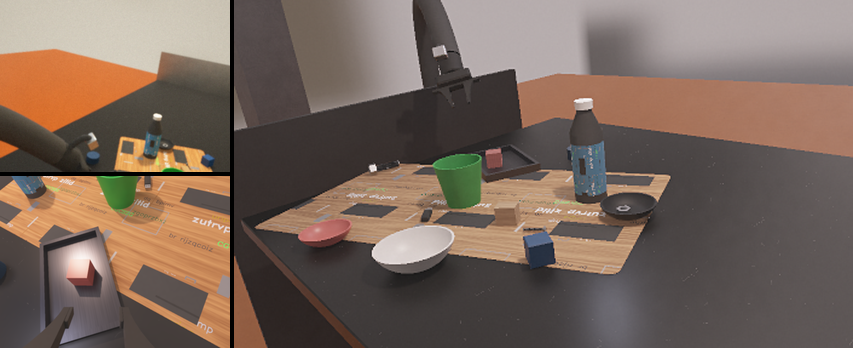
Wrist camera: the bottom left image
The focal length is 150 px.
1. From the camera, how far is pixel (62,342)?
1: 205 mm
2: 108 mm
1: 205 mm
2. What's the spatial distance between the tray seen at (82,298) and the plug seen at (147,182)?
1: 97 mm
2: 289 mm
3: 167 mm
2: 289 mm
3. Guess how far the cube seen at (81,272) is from the lens.
1: 230 mm
2: 138 mm
3: 383 mm
1: 230 mm
4. Is the plug seen at (147,182) nearer to the point the photo was taken from than the tray seen at (82,298)?
1: Yes
2: No
2: No
5. how about pixel (14,210), is it farther than 700 mm from the camera
1: No
2: Yes
1: No
6. Where along the depth axis is pixel (83,262), counting from the camera?
1: 435 mm
2: 71 mm
3: 238 mm
4: 130 mm
3: 238 mm
7. how far apart the cup seen at (118,190) and pixel (83,262)
1: 151 mm
2: 107 mm
3: 214 mm
4: 303 mm
1: 151 mm
8. Which is farther out, pixel (19,232) or the cup seen at (118,190)?
1: the cup seen at (118,190)
2: pixel (19,232)
2: pixel (19,232)
